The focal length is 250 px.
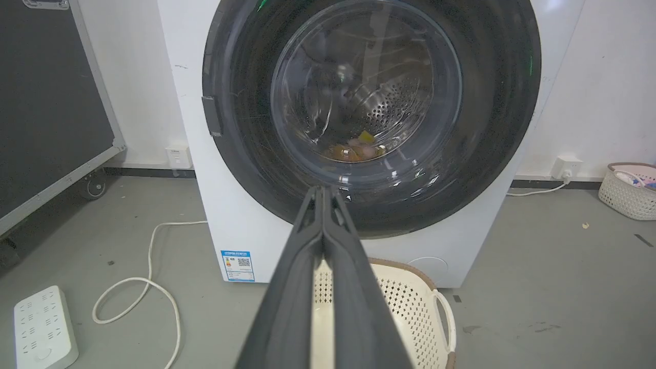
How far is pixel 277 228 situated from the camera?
1.790 feet

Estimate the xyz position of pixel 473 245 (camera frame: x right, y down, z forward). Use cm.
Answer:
(33.1, 15.0, 56.1)

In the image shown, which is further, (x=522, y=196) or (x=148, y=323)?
(x=522, y=196)

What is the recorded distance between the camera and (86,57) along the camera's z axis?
84.8 cm

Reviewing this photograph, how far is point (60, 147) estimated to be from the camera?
777mm

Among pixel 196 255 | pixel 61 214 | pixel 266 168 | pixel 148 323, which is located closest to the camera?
pixel 266 168

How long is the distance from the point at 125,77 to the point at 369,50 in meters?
1.012

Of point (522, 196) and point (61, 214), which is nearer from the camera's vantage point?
point (61, 214)

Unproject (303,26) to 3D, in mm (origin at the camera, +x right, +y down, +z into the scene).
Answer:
(-34, -225, 364)

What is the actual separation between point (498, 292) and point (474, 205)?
1.144 feet

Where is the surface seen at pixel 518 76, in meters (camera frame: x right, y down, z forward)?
(0.271, -0.146, 0.343)

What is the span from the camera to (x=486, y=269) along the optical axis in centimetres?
73.4

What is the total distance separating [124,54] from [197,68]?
2.617 feet

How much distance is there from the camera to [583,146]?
101.5 centimetres

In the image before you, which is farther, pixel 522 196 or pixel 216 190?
pixel 522 196

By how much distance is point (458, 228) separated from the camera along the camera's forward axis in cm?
53.6

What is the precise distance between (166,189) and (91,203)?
0.281 m

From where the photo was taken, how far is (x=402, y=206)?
458 mm

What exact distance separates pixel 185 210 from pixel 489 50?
1.014m

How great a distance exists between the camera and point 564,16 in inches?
13.25

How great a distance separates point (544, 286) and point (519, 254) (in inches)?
4.70

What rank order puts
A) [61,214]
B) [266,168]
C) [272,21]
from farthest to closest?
[61,214], [266,168], [272,21]

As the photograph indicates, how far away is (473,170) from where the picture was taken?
41.8 centimetres
